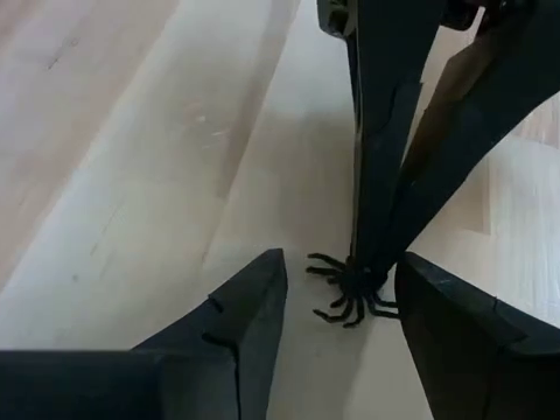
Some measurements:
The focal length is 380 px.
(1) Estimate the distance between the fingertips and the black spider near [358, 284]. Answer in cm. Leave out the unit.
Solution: 0.5
